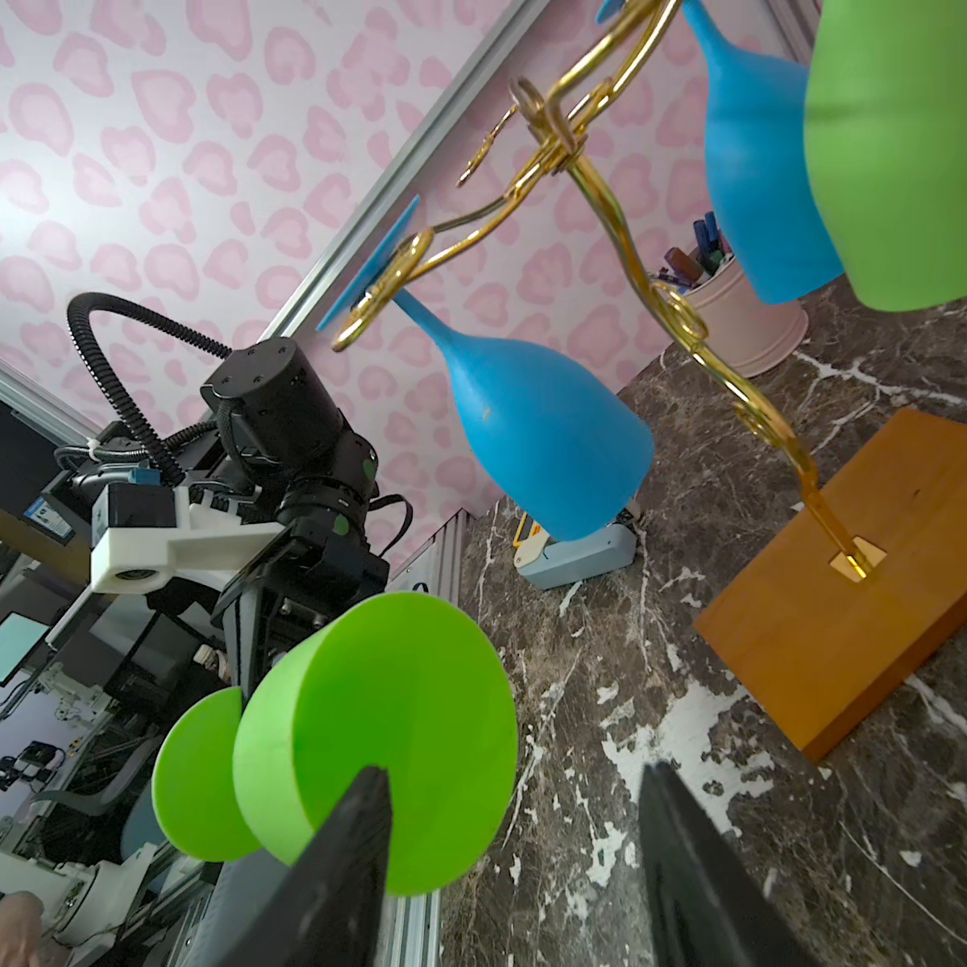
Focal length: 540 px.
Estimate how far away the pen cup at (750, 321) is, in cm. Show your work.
Real size ~ 11.4 cm
Edge pixels: (708, 279), (786, 357)
Size in pixels = sqrt((786 - 708)**2 + (357 - 279)**2) = 110 px
Depth = focal length * real size / size in pixels = 540 * 11.4 / 110 = 56.0 cm
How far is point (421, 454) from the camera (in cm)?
90.1
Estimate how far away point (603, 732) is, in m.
0.447
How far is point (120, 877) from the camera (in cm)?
95.4
